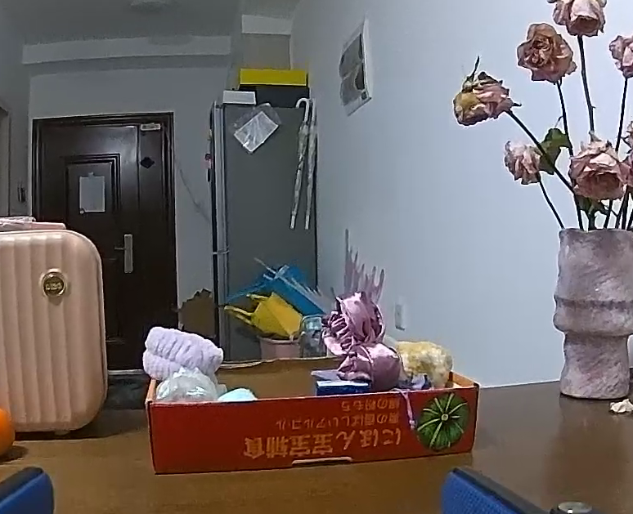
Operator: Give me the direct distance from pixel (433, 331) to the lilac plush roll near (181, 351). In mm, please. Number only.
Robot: 1400
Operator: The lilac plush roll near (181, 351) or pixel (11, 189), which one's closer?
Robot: lilac plush roll near (181, 351)
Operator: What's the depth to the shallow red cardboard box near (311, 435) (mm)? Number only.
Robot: 562
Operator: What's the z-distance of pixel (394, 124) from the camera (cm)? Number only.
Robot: 221.6
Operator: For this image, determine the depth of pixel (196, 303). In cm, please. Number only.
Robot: 446.4
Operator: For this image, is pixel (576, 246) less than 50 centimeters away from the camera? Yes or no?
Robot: No.
